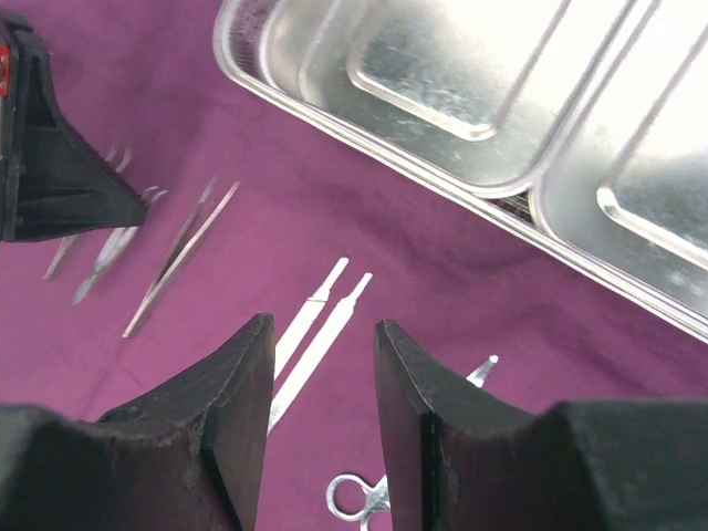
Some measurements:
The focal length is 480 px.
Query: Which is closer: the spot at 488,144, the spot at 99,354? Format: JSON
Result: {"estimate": "spot at 488,144"}
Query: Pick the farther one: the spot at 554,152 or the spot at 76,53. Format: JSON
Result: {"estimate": "spot at 76,53"}
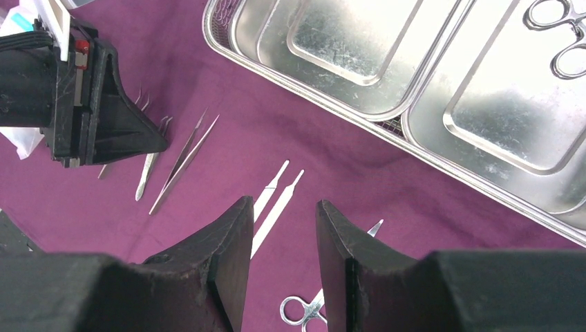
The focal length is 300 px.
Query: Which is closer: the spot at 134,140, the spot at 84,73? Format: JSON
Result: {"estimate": "spot at 84,73"}
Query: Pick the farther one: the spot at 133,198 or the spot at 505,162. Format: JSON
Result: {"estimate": "spot at 133,198"}
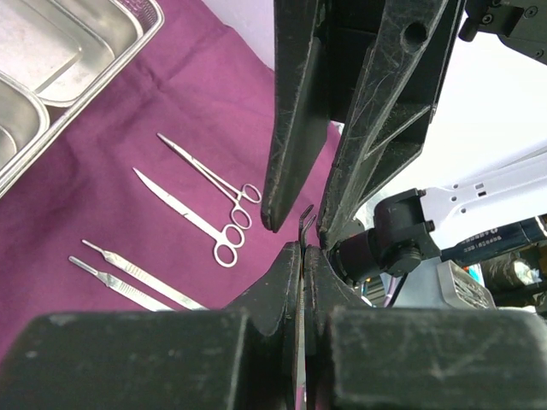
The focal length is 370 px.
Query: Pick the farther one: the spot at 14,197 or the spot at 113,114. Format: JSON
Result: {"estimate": "spot at 113,114"}
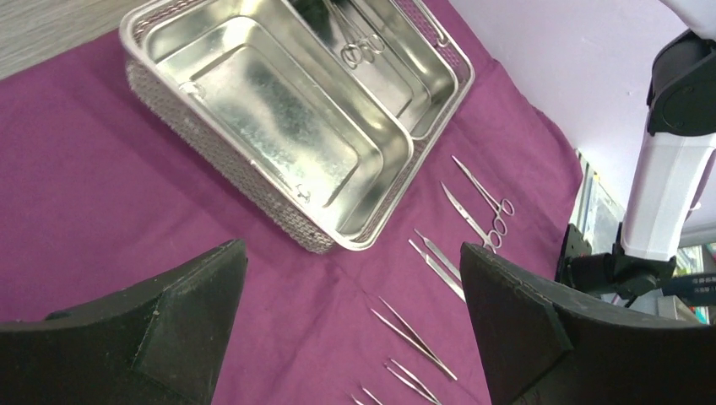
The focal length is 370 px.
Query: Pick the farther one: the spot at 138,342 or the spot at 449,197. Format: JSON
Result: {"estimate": "spot at 449,197"}
